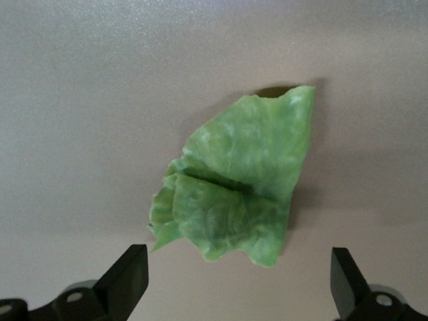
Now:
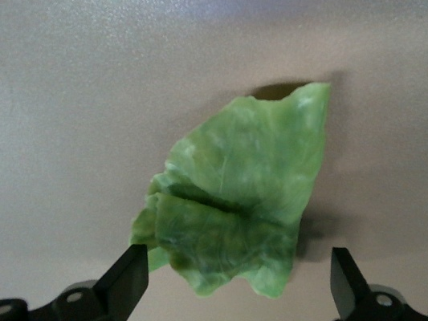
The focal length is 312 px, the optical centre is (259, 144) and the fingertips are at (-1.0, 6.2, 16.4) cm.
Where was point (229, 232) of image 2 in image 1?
[233, 206]
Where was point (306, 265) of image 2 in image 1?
[296, 235]
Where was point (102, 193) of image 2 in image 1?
[126, 175]
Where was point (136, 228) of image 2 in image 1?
[156, 203]
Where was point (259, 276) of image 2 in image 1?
[257, 246]
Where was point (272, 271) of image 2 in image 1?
[267, 242]
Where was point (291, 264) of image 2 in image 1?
[284, 234]
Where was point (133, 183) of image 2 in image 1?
[153, 167]
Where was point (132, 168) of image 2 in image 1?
[154, 155]
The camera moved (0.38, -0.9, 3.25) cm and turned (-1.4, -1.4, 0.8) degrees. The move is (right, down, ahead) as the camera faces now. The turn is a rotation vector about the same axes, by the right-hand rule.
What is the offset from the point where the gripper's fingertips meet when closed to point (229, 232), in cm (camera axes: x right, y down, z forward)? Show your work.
Match in image 1: (233, 206)
Lens distortion: small
With the camera's turn undone = (233, 206) rotated by (1.4, 1.4, -0.8) degrees = (242, 198)
Shift in y = 198 - 232 = -34 px
Pixels from centre = 198 - 144 = 54 px
Depth = (focal length * move down - pixels from centre * move ahead) / shift = (312 * (-0.9) - 54 * 3.25) / (-34) = (-280.8 - 175.5) / (-34) = -456.3 / (-34) = 13.4 cm
Right of the camera = (x - centre x) * depth / focal length = (229 - 259) * 13.4 / 312 = -1.3 cm
Down from the camera = (y - centre y) * depth / focal length = (232 - 144) * 13.4 / 312 = 3.8 cm
From the fingertips = (right, down, depth) - fingertips = (-1.3, 3.8, 13.4) - (-1.0, 6.2, 16.4) = (-0.3, -2.4, -3.0) cm
Between the fingers? no
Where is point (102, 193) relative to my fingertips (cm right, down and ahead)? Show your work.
Match in image 1: (126, 175)
Lens distortion: small
With the camera's turn undone = (126, 175) rotated by (1.4, 1.4, -0.8) degrees = (136, 169)
Shift in x = 136 - 102 = 34 px
Pixels from centre = 136 - 259 = -123 px
Depth = (focal length * move right - pixels from centre * move ahead) / shift = (312 * 0.38 - (-123) * 3.25) / 34 = (118.56 - (-399.75)) / 34 = 518.31 / 34 = 15.2 cm
Right of the camera = (x - centre x) * depth / focal length = (102 - 259) * 15.2 / 312 = -7.6 cm
Down from the camera = (y - centre y) * depth / focal length = (193 - 144) * 15.2 / 312 = 2.4 cm
From the fingertips = (right, down, depth) - fingertips = (-7.6, 2.4, 15.2) - (-1.0, 6.2, 16.4) = (-6.6, -3.8, -1.2) cm
Between the fingers? no
